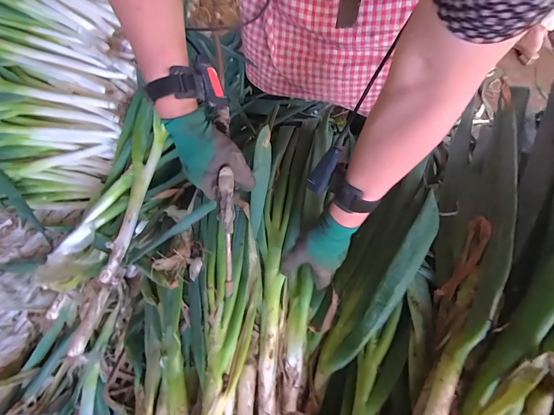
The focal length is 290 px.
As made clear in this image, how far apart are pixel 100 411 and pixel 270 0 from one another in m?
0.978

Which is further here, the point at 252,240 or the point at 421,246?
the point at 252,240

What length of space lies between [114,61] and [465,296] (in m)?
1.009

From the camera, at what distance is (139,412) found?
51.8 centimetres

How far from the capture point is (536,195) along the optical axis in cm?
41.4

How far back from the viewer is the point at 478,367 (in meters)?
0.372

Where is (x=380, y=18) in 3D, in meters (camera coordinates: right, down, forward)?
(0.168, -0.308, 0.466)

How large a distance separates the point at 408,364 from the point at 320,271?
174 millimetres

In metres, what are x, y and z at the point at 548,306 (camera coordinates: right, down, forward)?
(0.320, 0.116, 0.335)

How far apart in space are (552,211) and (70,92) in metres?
1.195

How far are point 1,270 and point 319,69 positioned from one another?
109.2 cm

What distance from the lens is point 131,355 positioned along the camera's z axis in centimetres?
56.9

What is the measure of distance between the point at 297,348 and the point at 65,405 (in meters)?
0.675

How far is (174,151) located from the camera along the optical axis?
785 mm

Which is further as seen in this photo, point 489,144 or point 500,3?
point 489,144

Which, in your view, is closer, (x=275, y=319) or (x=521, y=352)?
(x=521, y=352)

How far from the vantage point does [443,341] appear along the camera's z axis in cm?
39.3

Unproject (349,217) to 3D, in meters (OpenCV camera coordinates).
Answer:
(0.092, 0.013, 0.367)

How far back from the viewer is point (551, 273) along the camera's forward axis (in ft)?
1.148

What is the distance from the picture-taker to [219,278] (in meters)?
0.506

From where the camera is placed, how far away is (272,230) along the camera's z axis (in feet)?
1.771

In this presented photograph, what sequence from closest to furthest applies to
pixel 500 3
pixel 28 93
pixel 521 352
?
1. pixel 500 3
2. pixel 521 352
3. pixel 28 93

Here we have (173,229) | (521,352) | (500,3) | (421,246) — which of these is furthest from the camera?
(173,229)
